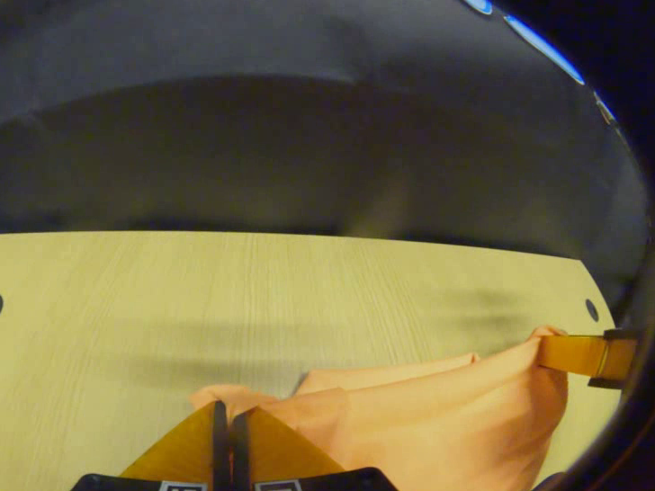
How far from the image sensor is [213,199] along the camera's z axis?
27.6cm

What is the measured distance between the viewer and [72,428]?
108mm

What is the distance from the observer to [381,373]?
0.750 feet

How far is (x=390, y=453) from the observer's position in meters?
0.167

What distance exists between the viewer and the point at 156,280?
26.5 cm

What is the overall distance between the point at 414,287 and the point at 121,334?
1.078 ft

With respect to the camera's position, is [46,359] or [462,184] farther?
[462,184]

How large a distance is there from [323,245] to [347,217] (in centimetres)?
5.3

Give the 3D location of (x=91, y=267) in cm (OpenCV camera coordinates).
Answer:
(-27.0, 2.5, 25.1)

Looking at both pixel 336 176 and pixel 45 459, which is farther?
pixel 336 176

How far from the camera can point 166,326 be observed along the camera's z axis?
223mm

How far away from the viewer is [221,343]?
0.225 m

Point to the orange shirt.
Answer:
(445, 446)

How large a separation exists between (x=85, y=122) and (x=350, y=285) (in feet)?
1.098

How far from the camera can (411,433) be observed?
7.27 inches

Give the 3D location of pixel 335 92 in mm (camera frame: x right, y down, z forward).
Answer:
(19, -148, 219)

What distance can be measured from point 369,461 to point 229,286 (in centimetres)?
23.4

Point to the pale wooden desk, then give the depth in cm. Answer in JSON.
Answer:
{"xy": [103, 348], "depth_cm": 18.1}

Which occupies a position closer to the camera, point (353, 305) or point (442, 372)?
point (442, 372)
